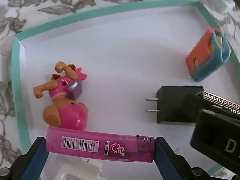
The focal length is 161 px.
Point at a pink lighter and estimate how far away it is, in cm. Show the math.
Position in the image: (99, 147)
Edge pixels: (98, 159), (101, 132)
Span in pixels = √((101 − 98)² + (159 − 132)²) = 27 px
Real span ≈ 1.9 cm
Depth = focal length × real span ÷ span in pixels = 161 × 1.9 ÷ 27 = 11.3 cm
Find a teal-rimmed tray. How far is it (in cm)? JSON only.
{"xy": [16, 63], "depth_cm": 17.3}
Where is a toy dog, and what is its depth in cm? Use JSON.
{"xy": [64, 98], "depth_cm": 15.8}
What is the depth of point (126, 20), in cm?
21.1
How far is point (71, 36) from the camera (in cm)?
20.6
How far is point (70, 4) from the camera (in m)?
0.227
